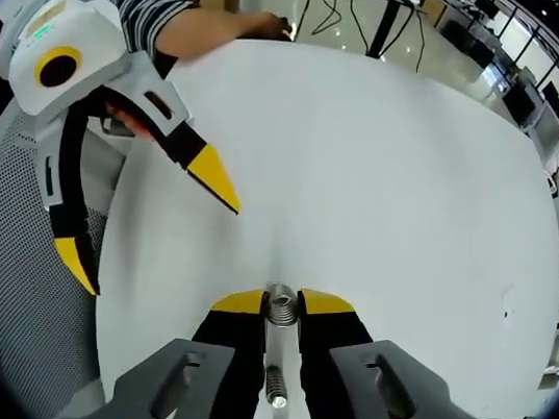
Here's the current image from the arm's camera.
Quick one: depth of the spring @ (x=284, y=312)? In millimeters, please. Roughly 108 mm
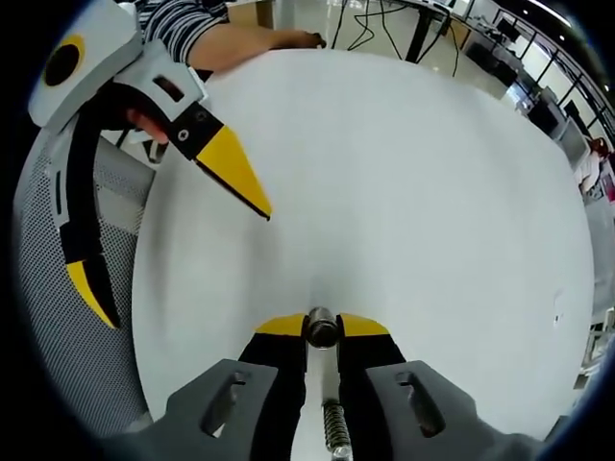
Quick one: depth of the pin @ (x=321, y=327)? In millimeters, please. Roughly 95 mm
